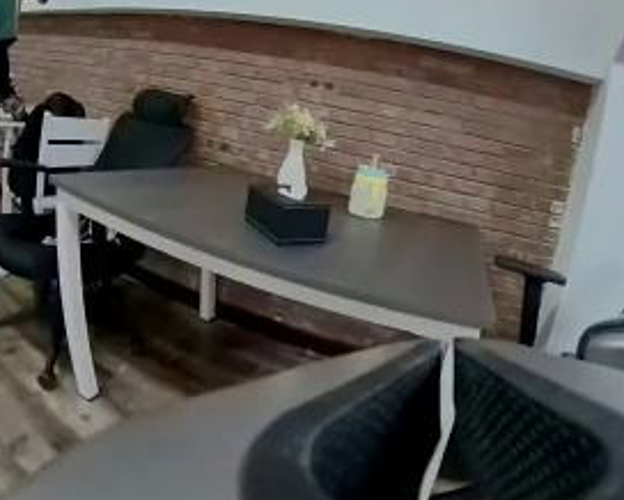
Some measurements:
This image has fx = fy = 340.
Is the spot at (214, 235) nearer the camera than the white vase at pixel (297, 166), or is it the reverse?
Answer: The spot at (214, 235) is in front.
Need depth of the cup at pixel (370, 191) from the camera. No need to be exact.
Answer: Estimated at 44 in.
The small dark tissue box at pixel (285, 216) is how far from the white vase at pixel (297, 166)? No need to be exact.
Answer: I get 23 in.
